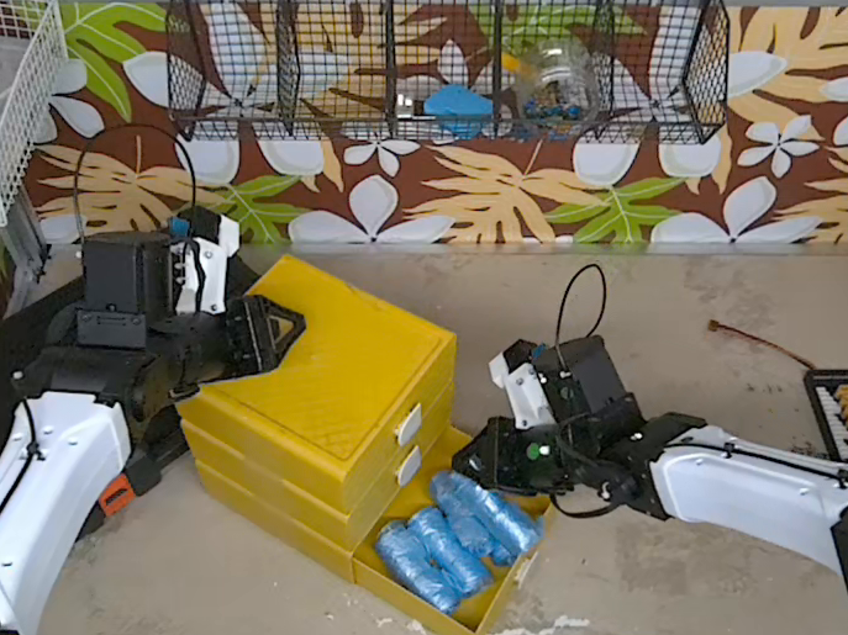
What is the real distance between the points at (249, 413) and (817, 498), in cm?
46.3
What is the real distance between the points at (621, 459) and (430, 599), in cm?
28.2
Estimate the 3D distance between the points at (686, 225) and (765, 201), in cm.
10.6
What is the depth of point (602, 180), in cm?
118.4
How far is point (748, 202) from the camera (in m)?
1.21
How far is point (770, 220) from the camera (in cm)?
123.8
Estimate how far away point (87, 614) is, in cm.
90.9
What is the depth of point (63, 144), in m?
1.14
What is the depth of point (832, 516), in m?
0.54
